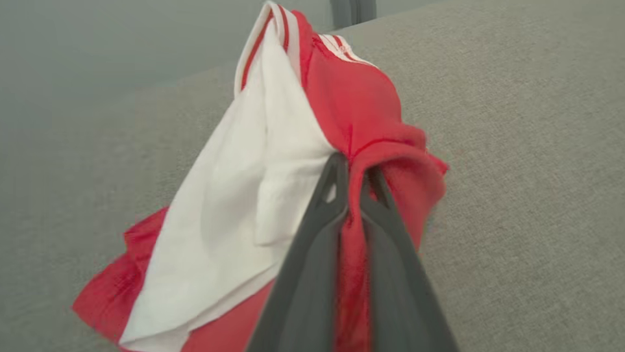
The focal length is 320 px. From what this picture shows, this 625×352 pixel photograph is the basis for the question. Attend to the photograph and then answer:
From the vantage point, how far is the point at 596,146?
212mm

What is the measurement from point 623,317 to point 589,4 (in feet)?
1.039

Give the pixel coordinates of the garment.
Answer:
(355,97)

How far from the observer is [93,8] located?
1.458 feet

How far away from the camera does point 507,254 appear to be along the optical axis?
188 millimetres

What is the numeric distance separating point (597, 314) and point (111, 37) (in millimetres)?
642

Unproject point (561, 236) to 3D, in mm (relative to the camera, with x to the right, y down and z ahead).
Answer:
(160, 39, 190)

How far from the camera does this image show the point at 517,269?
0.601 feet

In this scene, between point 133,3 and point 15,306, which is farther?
point 133,3

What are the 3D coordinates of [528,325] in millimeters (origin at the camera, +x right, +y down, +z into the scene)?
(121, 84, 171)

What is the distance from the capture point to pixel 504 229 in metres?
0.194

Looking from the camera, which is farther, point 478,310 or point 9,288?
point 9,288

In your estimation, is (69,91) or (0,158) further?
(69,91)

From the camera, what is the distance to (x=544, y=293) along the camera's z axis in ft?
0.579

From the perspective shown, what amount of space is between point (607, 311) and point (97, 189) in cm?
35.6

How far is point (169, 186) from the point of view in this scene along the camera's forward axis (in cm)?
25.2

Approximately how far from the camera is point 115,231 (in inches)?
9.50

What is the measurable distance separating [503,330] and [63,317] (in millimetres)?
269
